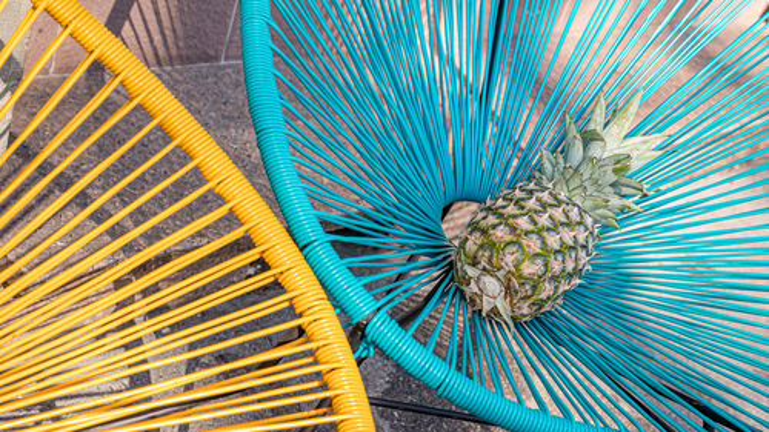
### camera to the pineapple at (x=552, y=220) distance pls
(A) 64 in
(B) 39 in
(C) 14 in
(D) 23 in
(B) 39 in

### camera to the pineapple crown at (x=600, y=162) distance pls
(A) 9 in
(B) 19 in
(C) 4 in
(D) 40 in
(D) 40 in

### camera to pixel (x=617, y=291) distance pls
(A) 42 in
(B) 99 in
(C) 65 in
(A) 42 in

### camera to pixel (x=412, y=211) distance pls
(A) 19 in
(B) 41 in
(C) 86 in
(B) 41 in

